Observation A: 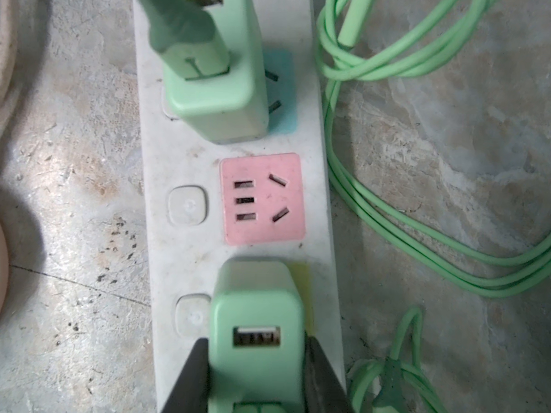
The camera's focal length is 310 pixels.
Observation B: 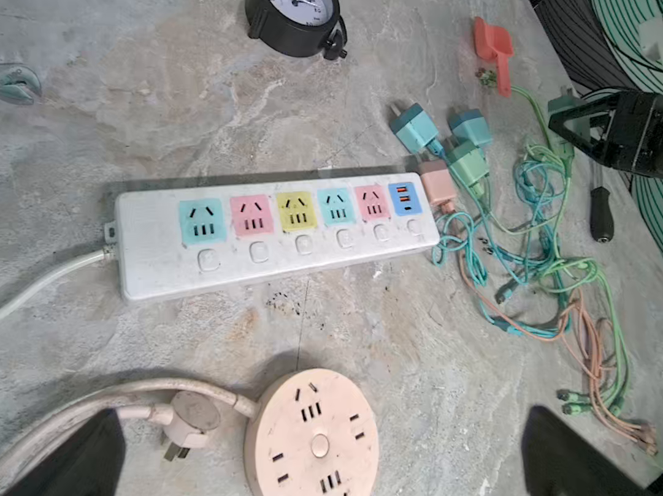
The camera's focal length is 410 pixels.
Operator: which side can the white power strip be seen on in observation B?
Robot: left
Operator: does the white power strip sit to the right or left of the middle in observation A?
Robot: left
